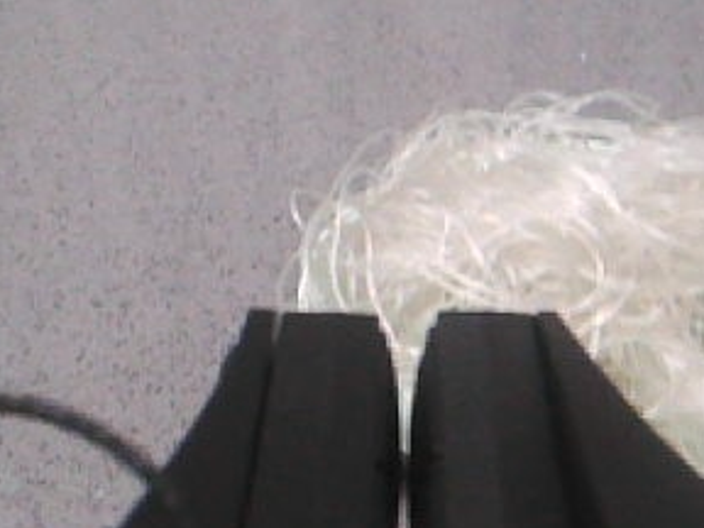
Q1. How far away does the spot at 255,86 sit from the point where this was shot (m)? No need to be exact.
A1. 0.58 metres

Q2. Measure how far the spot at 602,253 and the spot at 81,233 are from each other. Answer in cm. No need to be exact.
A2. 24 centimetres

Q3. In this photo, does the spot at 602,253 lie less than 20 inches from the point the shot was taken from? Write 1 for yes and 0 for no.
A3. 1

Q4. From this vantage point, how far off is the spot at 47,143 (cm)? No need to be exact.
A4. 56 centimetres

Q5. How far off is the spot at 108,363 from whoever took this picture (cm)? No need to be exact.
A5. 43 centimetres

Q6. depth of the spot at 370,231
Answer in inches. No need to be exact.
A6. 15 inches

